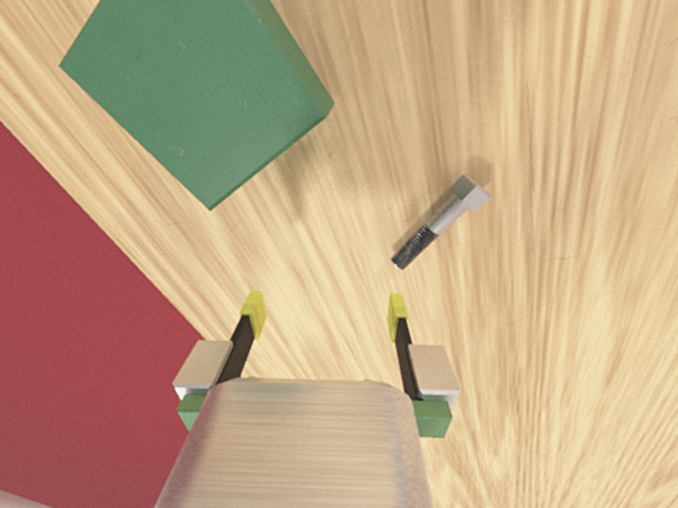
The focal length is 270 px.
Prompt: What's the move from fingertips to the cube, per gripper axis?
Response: left 3.5 cm / up 9.7 cm / back 1.0 cm

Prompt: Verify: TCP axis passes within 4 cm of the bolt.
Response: no

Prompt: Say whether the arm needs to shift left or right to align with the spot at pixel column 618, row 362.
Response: right

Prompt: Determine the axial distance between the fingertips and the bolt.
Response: ~3.6 cm

